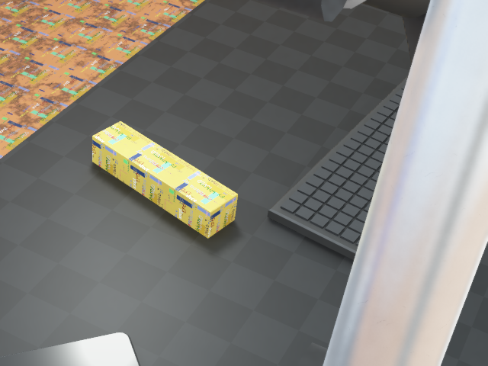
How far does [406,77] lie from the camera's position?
1231mm

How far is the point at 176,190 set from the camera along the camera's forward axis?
94.5 centimetres

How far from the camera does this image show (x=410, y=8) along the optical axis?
61.7 centimetres

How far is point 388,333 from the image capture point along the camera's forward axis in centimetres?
52.2

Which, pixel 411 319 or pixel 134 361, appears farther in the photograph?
pixel 134 361

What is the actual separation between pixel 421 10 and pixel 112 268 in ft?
1.415

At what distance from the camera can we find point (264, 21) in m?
1.340

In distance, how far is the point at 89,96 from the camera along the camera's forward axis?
113.2 centimetres

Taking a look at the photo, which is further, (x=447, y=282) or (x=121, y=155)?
(x=121, y=155)

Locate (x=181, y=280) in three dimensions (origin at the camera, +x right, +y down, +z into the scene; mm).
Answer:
(-63, 99, 894)

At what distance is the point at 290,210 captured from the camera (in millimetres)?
973

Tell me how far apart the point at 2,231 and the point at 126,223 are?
0.425ft

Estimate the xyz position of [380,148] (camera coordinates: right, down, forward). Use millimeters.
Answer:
(168, -43, 1084)

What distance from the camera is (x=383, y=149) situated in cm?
108.2

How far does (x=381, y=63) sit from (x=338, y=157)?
27.6 centimetres

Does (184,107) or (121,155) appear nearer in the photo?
(121,155)

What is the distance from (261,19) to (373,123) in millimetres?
312
